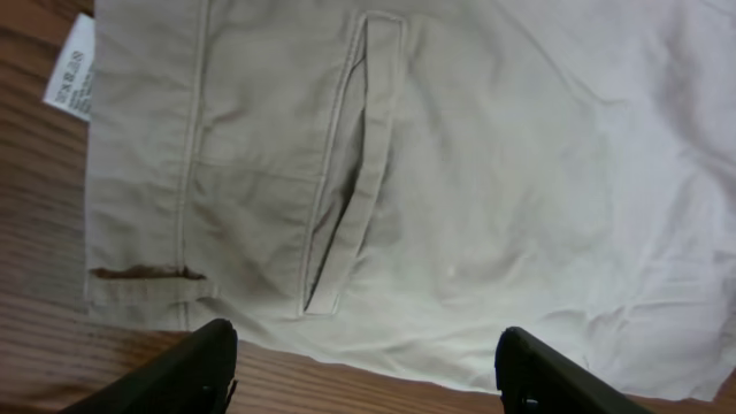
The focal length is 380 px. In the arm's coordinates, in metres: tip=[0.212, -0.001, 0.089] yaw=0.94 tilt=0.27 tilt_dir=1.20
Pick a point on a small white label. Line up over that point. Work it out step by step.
Small white label: at (67, 96)
Spot straight below the gripper: (313, 200)
Offset right in the image ≈ -0.095 m
Offset up in the image ≈ 0.052 m
Image right, in the arm's axes = (cos(yaw), sin(yaw)) = (cos(0.94), sin(0.94)) = (0.590, 0.808)
Image up, in the arm's axes = (-sin(yaw), cos(yaw)) = (-0.808, 0.590)
Move = offset right × image right + offset up × image up = -0.095 × (0.590, 0.808) + 0.052 × (-0.808, 0.590) = (-0.098, -0.046) m
Target = tip + move = (0.212, -0.001) + (-0.098, -0.046) = (0.114, -0.047) m
Distance to move = √((-0.098)² + (-0.046)²) = 0.108 m
Lined up to begin with (within 0.02 m)? 0.108 ≥ 0.02, so no
